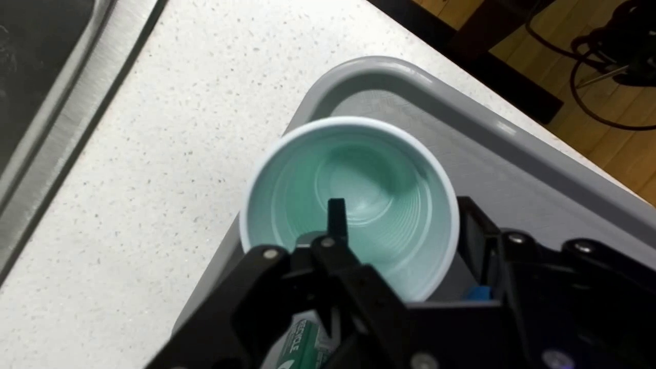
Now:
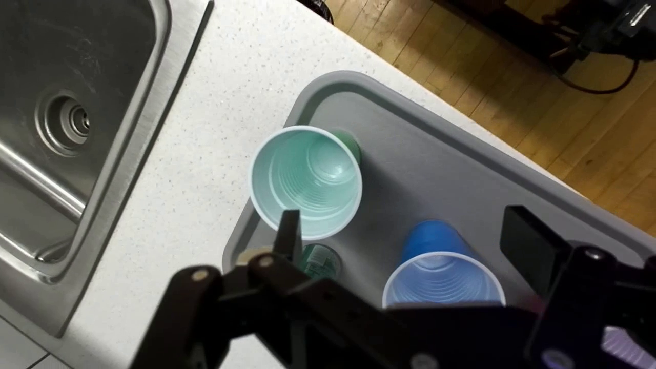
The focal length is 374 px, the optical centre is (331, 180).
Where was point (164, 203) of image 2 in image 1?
[83, 249]
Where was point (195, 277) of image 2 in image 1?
on the gripper
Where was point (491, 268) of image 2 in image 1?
hidden
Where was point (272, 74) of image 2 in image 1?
[267, 61]
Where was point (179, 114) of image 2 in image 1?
[120, 114]
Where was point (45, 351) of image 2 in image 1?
out of view
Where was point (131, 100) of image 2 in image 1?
[48, 93]
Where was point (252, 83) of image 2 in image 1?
[237, 74]
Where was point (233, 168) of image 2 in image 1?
[198, 198]
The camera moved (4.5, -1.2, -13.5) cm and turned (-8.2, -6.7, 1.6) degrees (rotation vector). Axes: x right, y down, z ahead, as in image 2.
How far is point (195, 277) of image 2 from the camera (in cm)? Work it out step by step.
In image 1: it moves with the camera, so can't triangulate
Depth: about 10.5 cm
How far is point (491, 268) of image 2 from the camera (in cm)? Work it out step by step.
In image 1: hidden, so can't triangulate
Depth: about 39.8 cm
